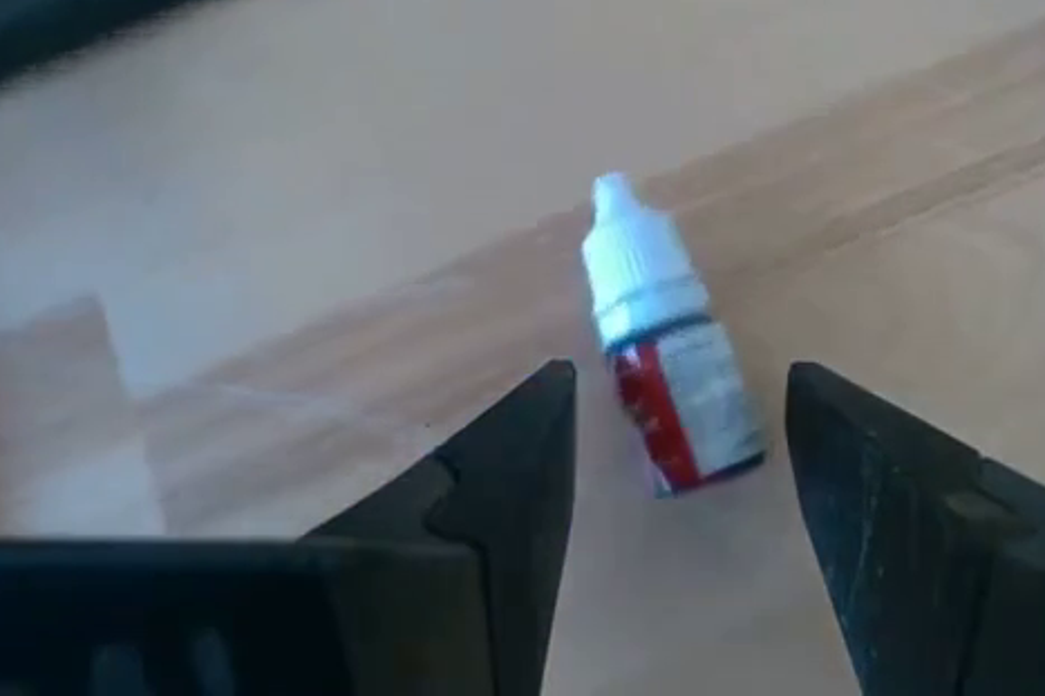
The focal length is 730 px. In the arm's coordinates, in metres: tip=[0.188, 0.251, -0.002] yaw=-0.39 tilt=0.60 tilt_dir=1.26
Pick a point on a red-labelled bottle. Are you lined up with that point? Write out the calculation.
Red-labelled bottle: pixel (661, 348)
Spot straight below the gripper: (677, 415)
Error right in the picture ≈ -0.002 m
Error up in the picture ≈ 0.009 m
Picture right, in the arm's axes = (cos(yaw), sin(yaw)) = (cos(-0.39), sin(-0.39)) = (0.925, -0.380)
Picture up, in the arm's axes = (-sin(yaw), cos(yaw)) = (0.380, 0.925)
Move = error right * picture right + error up * picture up = -0.002 * (0.925, -0.380) + 0.009 * (0.380, 0.925) = (0.002, 0.009) m
New position = tip + move = (0.188, 0.251) + (0.002, 0.009) = (0.190, 0.260) m
Distance to move = sqrt(0.002^2 + 0.009^2) = 0.009 m
Lined up (within 0.02 m)? 0.009 < 0.02, so yes
